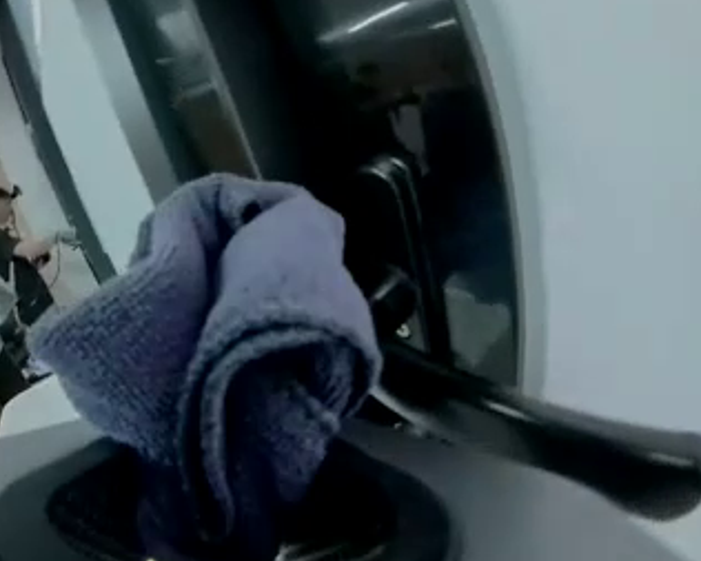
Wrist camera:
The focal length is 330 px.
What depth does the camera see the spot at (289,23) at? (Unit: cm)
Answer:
11.0 cm.
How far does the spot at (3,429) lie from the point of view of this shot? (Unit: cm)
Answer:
Depth: 92.1 cm.
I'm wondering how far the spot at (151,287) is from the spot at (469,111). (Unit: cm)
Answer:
The distance is about 10.9 cm.
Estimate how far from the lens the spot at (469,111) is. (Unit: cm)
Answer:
The spot at (469,111) sits about 10.4 cm away.
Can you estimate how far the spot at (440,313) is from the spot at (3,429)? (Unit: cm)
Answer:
Estimated: 184.9 cm.
